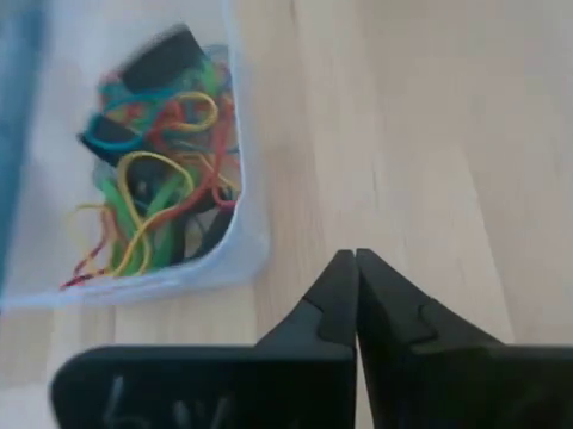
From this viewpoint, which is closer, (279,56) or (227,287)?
(227,287)

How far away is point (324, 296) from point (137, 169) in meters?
0.188

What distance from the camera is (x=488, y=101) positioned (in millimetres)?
237

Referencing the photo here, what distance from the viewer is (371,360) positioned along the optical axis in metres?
0.081

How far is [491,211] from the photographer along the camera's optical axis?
0.217 m

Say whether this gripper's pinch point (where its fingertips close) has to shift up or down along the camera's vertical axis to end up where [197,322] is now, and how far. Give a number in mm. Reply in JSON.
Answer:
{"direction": "down", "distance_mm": 47}

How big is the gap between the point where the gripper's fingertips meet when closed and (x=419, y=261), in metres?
0.125

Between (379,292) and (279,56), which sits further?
(279,56)

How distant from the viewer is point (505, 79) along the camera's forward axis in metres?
0.239

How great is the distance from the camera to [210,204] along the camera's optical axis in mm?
228

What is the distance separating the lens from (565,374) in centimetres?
3.2

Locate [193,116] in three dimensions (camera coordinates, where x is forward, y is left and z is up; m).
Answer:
(0.249, 0.058, 0.062)

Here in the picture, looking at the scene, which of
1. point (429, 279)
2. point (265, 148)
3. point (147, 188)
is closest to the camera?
point (429, 279)

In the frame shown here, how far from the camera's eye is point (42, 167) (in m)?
0.304

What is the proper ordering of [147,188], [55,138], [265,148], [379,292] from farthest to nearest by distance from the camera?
[55,138], [265,148], [147,188], [379,292]

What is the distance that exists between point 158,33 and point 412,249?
0.262 meters

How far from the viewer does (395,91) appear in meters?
0.255

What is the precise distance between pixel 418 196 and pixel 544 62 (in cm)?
12.2

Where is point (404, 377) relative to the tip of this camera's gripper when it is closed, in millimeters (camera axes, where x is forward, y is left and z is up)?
(-47, -1, -8)

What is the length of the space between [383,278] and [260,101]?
0.707 ft

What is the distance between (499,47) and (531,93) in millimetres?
40

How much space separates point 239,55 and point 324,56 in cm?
6.5

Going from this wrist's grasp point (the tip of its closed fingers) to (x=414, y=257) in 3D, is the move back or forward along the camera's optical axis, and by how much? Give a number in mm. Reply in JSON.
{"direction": "forward", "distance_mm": 111}

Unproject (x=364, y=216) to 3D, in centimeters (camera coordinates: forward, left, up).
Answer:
(23.4, -4.8, -0.1)

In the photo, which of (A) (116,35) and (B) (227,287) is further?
(A) (116,35)

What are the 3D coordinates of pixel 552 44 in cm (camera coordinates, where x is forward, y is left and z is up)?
(23.9, -17.3, 11.1)

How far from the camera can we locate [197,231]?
0.226 m
